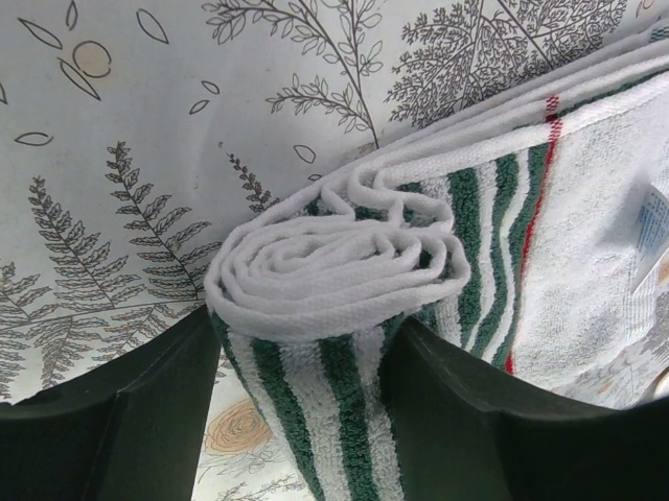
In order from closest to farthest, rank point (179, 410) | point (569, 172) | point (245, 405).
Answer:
point (179, 410) → point (569, 172) → point (245, 405)

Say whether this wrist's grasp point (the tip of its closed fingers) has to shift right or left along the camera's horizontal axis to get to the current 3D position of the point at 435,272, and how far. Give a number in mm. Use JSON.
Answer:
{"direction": "right", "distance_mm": 37}

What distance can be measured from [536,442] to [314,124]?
9.8cm

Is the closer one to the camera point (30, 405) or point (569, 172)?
point (30, 405)

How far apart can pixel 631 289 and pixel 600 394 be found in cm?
31.5

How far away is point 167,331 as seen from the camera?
0.112 metres

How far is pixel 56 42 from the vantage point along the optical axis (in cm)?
8.5

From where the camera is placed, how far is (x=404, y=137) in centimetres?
14.5

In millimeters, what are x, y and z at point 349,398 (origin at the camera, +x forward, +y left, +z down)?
(125, -4, 41)

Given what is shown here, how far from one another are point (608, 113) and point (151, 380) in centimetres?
16.0

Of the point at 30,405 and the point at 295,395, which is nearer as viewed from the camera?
the point at 30,405

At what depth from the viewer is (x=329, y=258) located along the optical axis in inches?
4.63

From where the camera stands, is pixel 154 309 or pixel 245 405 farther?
pixel 245 405

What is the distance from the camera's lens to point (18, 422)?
0.043 m

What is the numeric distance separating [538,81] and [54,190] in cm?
15.1

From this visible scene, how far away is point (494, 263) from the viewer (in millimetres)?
172

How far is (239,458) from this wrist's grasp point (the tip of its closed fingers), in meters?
0.107

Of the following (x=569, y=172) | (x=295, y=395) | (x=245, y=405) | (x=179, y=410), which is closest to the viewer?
(x=179, y=410)

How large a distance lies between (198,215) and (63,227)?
3.4 centimetres

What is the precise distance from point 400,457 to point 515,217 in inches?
3.72

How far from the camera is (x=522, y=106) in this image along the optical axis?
0.488 ft

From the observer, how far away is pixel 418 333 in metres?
0.115

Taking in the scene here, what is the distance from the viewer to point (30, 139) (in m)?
0.093

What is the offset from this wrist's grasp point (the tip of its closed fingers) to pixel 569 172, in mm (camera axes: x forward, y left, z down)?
(16, -95, -49)

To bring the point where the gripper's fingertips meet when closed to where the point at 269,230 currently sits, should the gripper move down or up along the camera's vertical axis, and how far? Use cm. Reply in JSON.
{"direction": "up", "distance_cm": 2.7}

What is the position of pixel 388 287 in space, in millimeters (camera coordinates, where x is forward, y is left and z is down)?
(113, -13, 9)

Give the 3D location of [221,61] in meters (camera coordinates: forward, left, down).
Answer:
(0.103, 0.027, -0.044)
